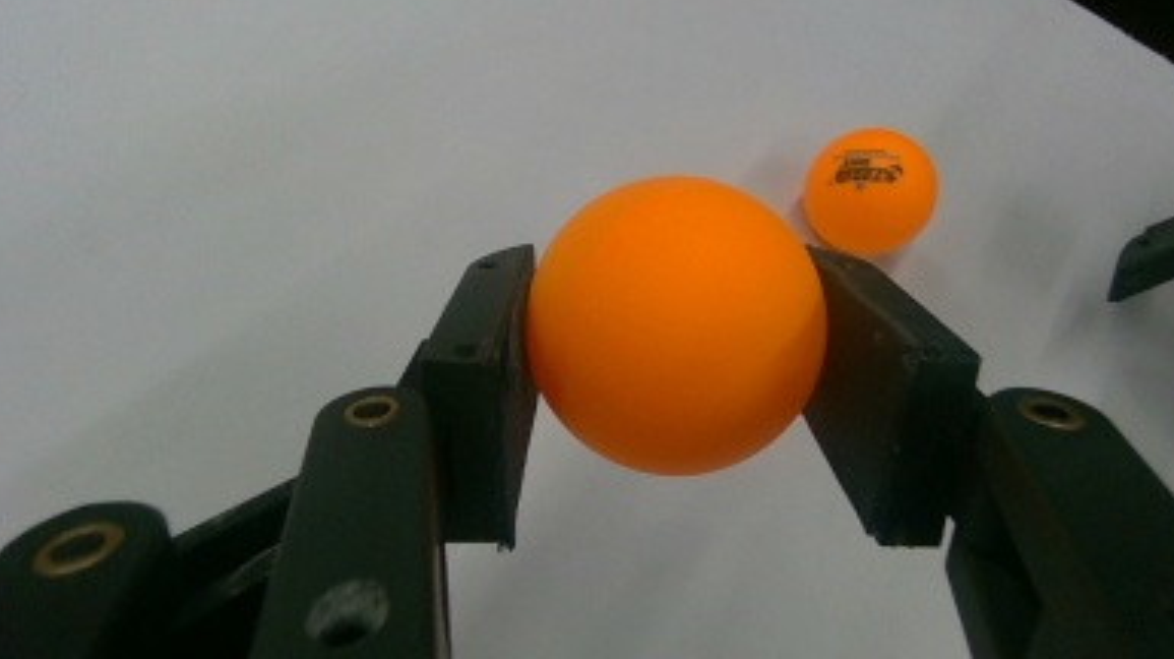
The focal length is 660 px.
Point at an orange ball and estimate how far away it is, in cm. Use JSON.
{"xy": [675, 312], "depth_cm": 8.0}
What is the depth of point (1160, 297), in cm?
25.3
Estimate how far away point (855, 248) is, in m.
0.209
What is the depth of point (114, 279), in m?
0.162
